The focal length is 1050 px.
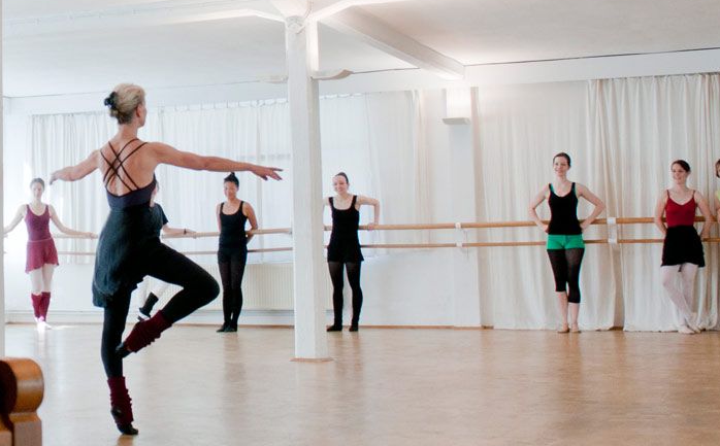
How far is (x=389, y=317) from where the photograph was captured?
1065 cm

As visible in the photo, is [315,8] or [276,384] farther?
[315,8]

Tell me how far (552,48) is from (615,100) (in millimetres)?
866

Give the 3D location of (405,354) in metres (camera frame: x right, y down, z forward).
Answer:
(0.33, 0.96, 7.66)

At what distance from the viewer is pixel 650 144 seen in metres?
9.80

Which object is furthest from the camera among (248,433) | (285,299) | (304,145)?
(285,299)

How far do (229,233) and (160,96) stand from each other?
7.41 feet

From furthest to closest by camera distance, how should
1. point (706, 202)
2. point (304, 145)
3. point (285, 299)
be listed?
1. point (285, 299)
2. point (706, 202)
3. point (304, 145)

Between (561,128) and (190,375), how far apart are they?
195 inches

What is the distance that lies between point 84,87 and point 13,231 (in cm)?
220

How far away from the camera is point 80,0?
7.48 metres

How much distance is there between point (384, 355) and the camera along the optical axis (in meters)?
7.61

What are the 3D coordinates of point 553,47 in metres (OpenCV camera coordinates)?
(1.75, -1.59, 9.53)

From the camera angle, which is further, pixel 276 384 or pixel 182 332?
pixel 182 332

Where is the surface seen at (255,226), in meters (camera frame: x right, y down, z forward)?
(-1.02, 0.03, 10.31)

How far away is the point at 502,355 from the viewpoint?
7.42m

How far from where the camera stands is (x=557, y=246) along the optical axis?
9364mm

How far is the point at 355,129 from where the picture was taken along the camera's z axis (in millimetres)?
10774

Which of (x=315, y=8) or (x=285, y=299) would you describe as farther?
(x=285, y=299)

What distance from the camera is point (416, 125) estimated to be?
34.5 feet

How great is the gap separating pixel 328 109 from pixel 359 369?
463cm

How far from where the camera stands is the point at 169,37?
878cm

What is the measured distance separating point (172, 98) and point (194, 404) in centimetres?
669
